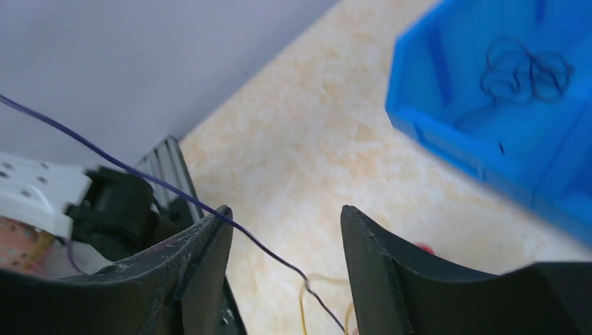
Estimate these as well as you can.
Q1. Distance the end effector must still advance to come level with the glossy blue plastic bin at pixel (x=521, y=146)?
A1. 0.109m

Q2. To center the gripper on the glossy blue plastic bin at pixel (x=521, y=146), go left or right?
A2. right

